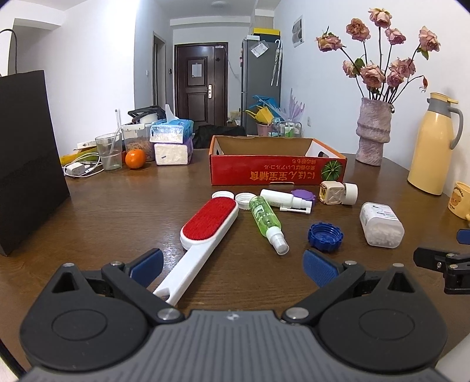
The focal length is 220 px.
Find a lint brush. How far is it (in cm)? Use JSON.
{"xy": [209, 226], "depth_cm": 30.4}
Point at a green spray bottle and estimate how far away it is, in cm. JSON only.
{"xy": [266, 219], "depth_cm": 32.3}
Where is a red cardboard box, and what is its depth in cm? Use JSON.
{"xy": [278, 173], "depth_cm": 48.9}
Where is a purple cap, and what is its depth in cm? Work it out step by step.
Position in the image: (303, 195)
Opposite edges: (292, 190), (315, 198)
Size in pixels = sqrt((315 - 292)**2 + (198 - 190)**2) = 24 px
True size ~ 4.9 cm
Distance = focal length * true size / size in pixels = 220 * 4.9 / 24 = 44.9 cm
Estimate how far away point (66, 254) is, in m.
0.265
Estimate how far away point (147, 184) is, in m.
0.505
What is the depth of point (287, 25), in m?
2.234
